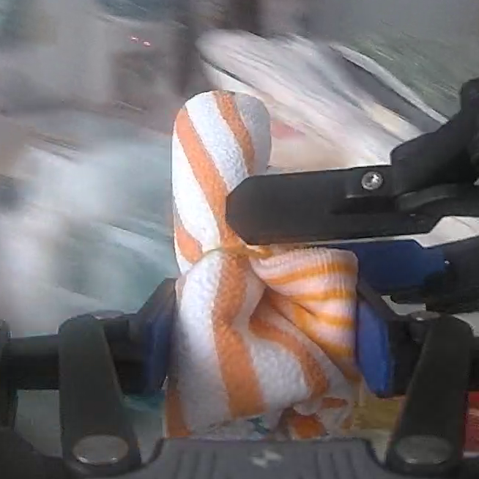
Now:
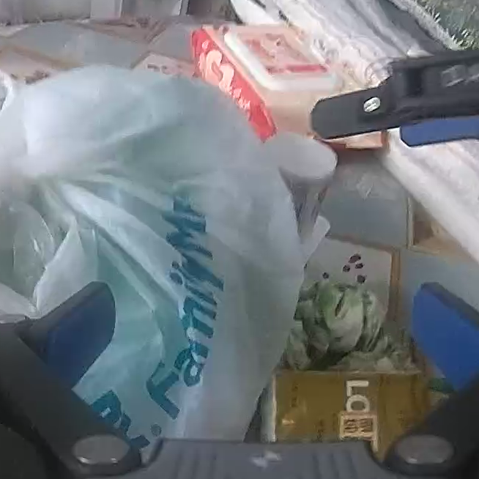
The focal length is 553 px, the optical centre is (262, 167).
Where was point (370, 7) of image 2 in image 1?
[335, 72]
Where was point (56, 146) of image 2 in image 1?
[96, 201]
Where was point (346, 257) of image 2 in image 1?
hidden
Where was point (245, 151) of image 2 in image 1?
hidden
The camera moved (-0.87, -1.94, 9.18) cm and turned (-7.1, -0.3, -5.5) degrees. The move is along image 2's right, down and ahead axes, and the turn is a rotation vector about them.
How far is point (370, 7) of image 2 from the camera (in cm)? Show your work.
In image 1: (335, 72)
Lens distortion: too large to triangulate
Estimated depth ≈ 60.6 cm
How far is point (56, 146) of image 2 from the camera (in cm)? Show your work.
In image 1: (96, 201)
Lens distortion: too large to triangulate
Estimated depth ≈ 21.5 cm
